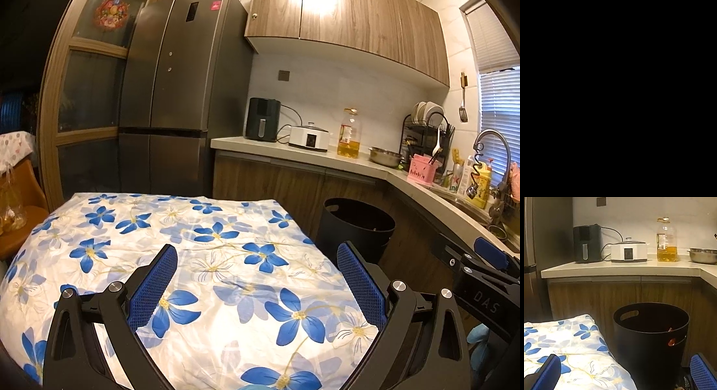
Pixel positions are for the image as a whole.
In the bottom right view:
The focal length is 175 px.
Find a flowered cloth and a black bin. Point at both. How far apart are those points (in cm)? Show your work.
Flowered cloth: pixel (581, 380), depth ≈ 35.1 cm
Black bin: pixel (651, 349), depth ≈ 41.7 cm
Gap in the image plane ≈ 17.1 cm
Depth gap = 41.7 − 35.1 = 6.6 cm
Straight-line distance = √(gap in the image plane² + depth gap²) = √(17.1² + 6.6²) = 18.3 cm
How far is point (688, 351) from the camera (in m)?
1.08
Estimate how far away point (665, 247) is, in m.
1.19
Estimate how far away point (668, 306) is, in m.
0.58
